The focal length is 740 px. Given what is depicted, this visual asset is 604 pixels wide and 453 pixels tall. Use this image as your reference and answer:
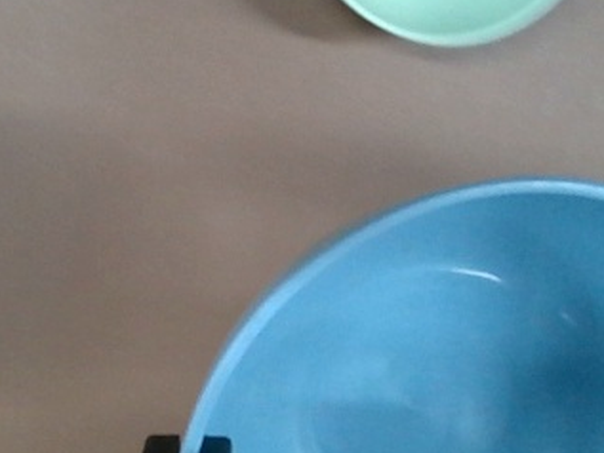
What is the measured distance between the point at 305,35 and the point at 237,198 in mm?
87

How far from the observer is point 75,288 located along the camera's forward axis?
0.361m

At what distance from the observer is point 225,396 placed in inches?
6.73

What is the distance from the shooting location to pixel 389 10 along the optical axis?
1.094ft

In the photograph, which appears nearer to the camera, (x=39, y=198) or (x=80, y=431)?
(x=39, y=198)

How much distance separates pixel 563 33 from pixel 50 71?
0.841 ft

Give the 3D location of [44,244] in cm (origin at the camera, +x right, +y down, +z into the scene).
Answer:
(-12.7, 0.9, 35.3)

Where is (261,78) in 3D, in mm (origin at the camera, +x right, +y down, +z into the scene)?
(-20, -72, 359)

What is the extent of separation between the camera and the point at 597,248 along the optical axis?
0.573 ft

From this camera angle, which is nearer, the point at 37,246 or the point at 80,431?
the point at 37,246

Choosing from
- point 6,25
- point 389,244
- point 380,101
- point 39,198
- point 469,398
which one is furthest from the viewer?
point 380,101

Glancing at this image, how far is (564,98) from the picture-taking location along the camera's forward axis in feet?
1.301

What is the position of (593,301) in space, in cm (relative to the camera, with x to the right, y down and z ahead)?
(7.1, 1.8, 18.8)

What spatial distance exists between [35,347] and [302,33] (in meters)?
0.205

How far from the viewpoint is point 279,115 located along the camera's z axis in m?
0.365

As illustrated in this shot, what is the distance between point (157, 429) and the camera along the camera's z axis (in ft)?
1.271

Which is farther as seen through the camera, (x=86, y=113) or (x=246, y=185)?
(x=246, y=185)

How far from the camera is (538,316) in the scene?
0.639 ft

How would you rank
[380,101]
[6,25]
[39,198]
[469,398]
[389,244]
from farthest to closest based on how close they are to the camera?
[380,101]
[39,198]
[6,25]
[469,398]
[389,244]

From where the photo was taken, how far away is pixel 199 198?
365 millimetres

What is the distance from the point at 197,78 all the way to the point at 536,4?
15.4 centimetres

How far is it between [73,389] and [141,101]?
0.498 ft

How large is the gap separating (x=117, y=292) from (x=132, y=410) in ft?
0.216
